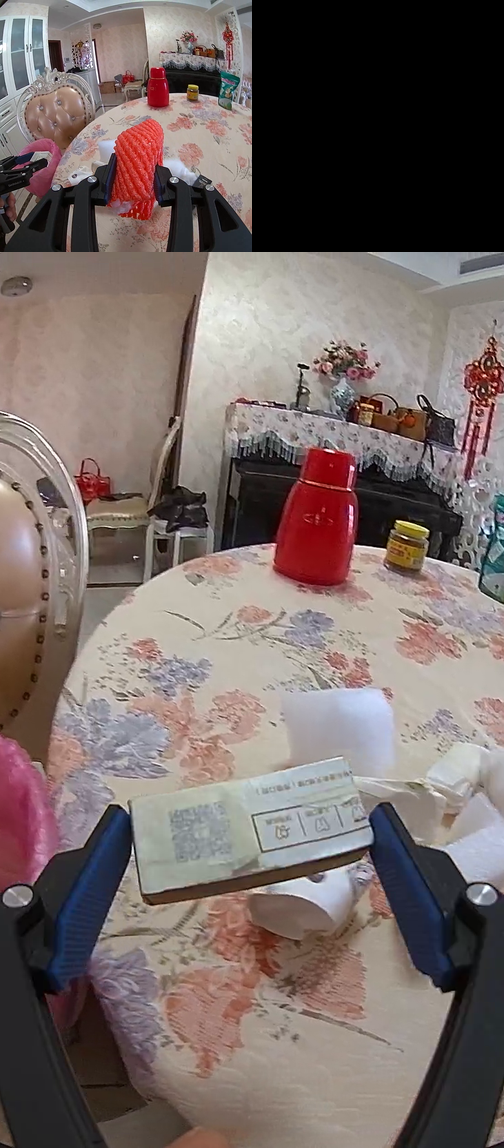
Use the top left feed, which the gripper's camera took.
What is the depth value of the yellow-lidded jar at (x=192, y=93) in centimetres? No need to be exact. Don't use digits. Seventy centimetres
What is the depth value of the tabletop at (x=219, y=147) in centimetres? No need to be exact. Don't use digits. Thirty-four centimetres
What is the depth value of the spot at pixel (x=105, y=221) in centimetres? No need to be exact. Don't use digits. Twenty centimetres
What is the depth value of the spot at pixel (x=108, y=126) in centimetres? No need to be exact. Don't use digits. Fifty-six centimetres
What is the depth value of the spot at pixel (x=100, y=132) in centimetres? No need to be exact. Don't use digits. Fifty-two centimetres
